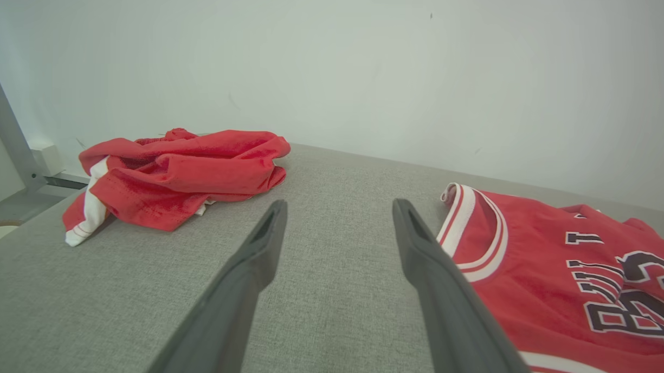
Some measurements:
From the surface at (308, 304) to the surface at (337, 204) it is 13.2 cm.
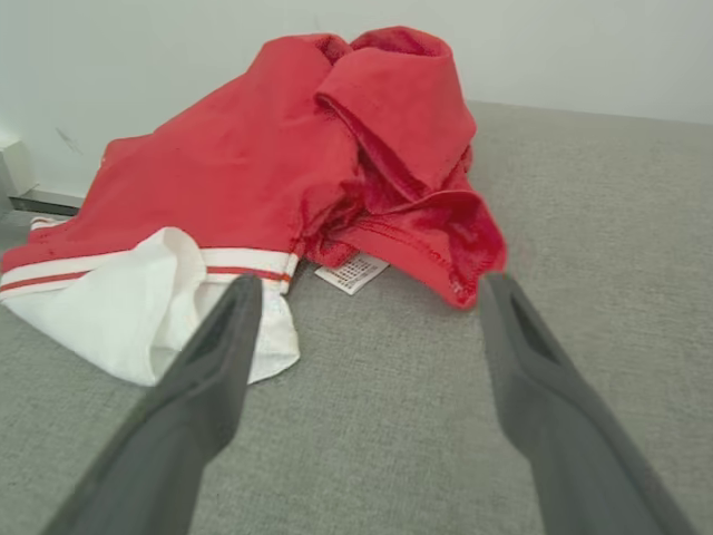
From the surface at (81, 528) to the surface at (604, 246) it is 27.3 cm.
